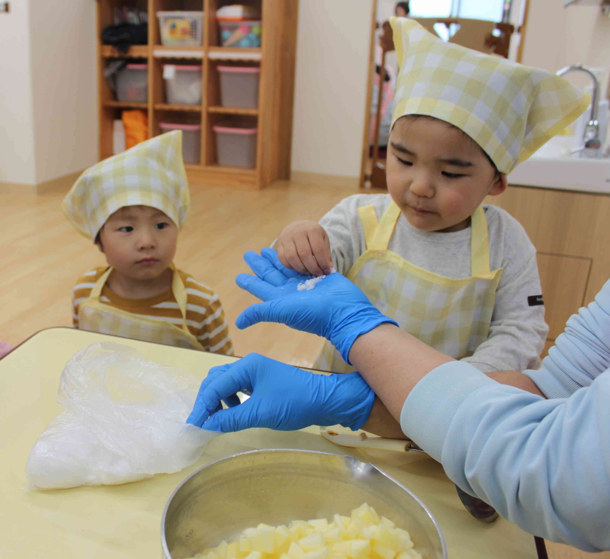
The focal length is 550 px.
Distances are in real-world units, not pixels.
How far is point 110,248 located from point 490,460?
1134mm

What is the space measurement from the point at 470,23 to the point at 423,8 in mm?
3770

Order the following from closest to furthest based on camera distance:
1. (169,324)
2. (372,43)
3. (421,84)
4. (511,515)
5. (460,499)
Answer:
(511,515)
(460,499)
(421,84)
(169,324)
(372,43)

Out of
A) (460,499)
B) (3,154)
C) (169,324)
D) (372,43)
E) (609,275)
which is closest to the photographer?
(460,499)

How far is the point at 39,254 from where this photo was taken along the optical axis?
2.74 meters

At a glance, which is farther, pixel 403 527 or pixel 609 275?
pixel 609 275

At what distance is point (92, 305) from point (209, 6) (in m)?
3.32

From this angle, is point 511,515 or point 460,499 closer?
point 511,515

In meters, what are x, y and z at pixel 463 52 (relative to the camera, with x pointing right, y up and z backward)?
(0.25, 0.36, -0.88)

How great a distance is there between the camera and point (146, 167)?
1354mm

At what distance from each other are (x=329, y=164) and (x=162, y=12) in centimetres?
173

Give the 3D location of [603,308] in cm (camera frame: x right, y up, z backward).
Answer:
(35, -3, -65)

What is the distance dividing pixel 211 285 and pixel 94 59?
2.69 m

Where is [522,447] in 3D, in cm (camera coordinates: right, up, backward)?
(18, -14, -45)

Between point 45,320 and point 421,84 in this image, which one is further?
point 45,320

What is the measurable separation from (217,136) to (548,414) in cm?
425

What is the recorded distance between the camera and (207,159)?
440 cm

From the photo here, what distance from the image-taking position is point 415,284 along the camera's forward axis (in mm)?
1017

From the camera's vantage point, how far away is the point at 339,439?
67cm

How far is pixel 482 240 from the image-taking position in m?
1.01

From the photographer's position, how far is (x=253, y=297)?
2430 millimetres

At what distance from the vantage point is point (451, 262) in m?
1.02

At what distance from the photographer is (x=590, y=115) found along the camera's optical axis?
2021mm
